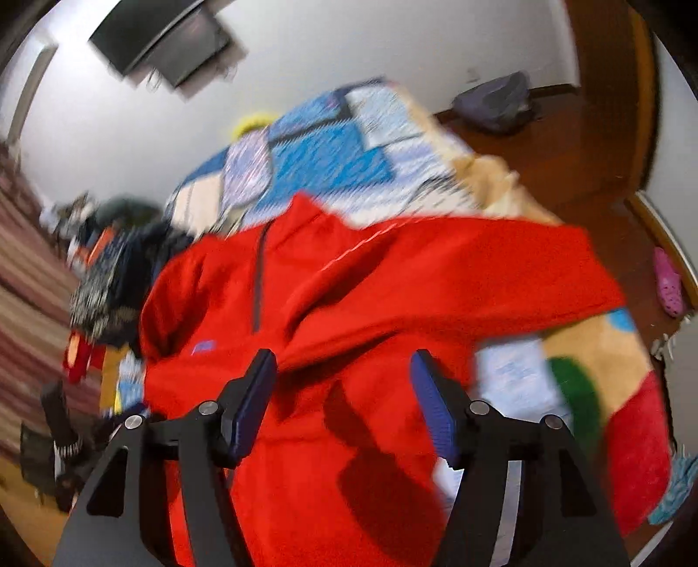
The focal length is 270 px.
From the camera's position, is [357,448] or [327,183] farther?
[327,183]

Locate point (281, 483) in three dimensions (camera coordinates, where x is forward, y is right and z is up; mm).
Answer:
(153, -43, -141)

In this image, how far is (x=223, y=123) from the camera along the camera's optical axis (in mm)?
1148

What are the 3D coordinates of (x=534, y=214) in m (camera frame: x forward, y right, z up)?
(0.233, 0.213, 0.081)

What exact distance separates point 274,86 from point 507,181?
1.292 meters

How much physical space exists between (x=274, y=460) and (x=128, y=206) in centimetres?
179.4

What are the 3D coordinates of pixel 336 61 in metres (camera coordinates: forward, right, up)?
(0.972, -0.021, 1.113)

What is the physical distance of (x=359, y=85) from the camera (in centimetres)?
57.3

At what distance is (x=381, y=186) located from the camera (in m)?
0.396

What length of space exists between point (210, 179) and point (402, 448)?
769 mm

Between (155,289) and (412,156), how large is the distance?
46.6 cm

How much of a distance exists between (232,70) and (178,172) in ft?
2.312

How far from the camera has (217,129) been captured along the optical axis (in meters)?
1.167

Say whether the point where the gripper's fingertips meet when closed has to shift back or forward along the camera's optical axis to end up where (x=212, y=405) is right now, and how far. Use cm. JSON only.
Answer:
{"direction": "back", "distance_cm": 5.4}

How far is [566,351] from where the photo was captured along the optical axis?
0.445 ft

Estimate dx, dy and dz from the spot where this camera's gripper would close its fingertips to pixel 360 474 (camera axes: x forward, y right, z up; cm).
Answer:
(0.4, 1.1, -7.5)

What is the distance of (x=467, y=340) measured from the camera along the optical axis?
5.92 inches

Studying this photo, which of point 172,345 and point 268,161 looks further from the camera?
point 268,161

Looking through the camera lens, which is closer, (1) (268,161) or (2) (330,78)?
(1) (268,161)

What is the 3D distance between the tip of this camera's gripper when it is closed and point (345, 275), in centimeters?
9.8

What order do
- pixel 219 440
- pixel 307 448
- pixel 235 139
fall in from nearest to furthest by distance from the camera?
pixel 219 440 < pixel 307 448 < pixel 235 139

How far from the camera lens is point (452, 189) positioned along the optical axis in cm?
25.9

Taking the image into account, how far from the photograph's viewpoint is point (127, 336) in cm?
36.2

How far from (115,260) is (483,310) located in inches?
18.23

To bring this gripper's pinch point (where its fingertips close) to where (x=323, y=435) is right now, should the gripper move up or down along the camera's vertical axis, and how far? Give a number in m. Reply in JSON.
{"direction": "down", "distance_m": 0.063}

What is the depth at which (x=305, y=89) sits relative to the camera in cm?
108.0

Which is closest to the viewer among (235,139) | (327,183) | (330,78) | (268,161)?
(327,183)
